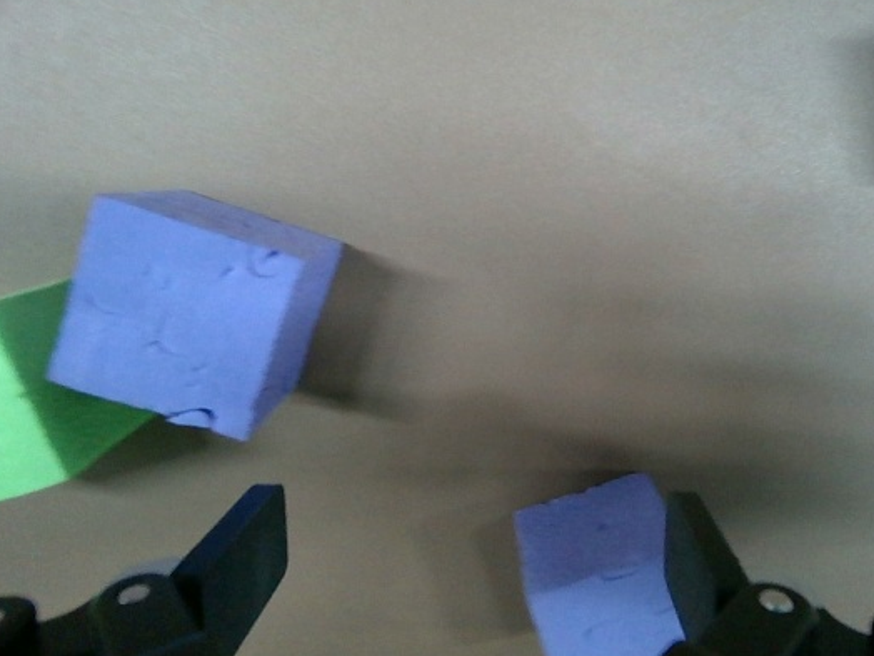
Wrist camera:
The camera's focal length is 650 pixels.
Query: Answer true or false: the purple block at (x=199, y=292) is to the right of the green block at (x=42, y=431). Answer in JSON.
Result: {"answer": "true"}
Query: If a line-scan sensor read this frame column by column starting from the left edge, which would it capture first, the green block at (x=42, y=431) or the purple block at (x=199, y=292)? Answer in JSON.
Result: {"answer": "the green block"}
